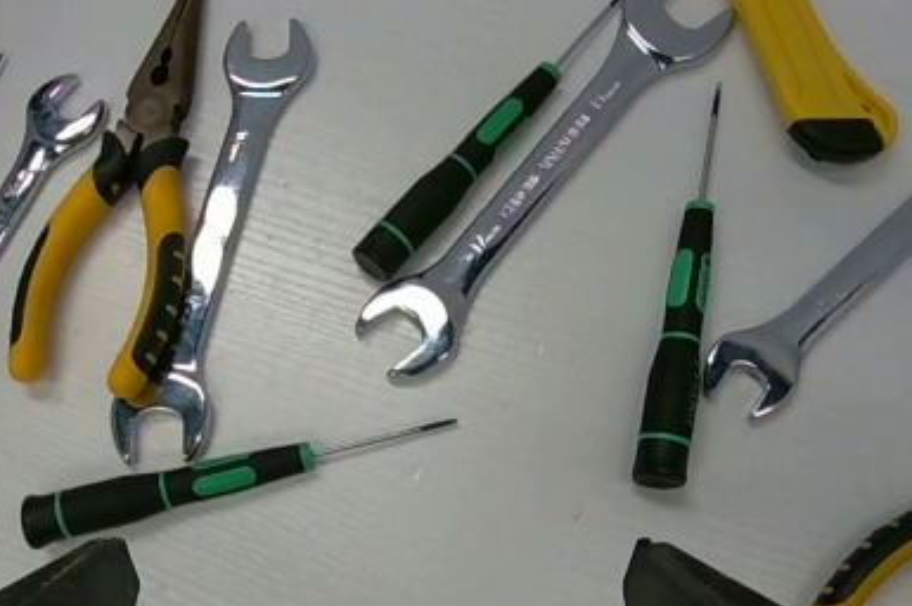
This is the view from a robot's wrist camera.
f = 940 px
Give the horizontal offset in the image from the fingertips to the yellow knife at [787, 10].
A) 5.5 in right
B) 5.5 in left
A
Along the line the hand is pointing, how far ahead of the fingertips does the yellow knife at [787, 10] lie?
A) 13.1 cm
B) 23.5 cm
B
